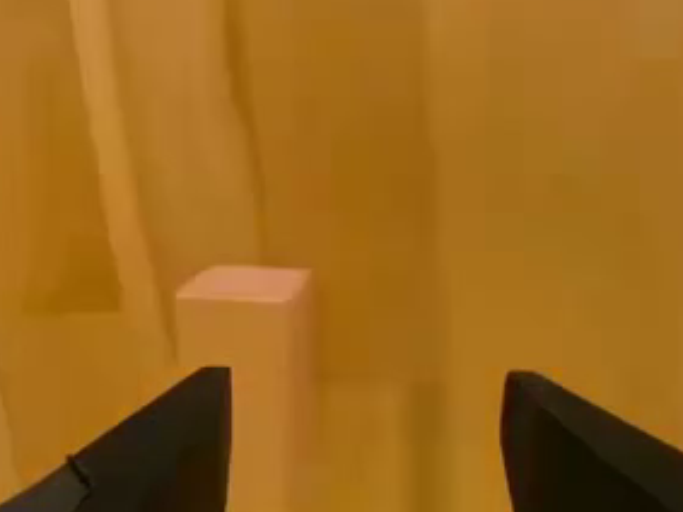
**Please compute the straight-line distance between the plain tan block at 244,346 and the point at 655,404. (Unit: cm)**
10.7 cm

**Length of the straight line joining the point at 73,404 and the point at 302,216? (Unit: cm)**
9.4 cm

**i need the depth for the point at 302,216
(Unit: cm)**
21.2 cm

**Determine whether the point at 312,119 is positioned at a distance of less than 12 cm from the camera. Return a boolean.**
false

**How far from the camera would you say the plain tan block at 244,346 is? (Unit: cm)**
18.8 cm

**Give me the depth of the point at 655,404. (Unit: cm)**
20.5 cm

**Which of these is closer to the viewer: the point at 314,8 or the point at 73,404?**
the point at 314,8

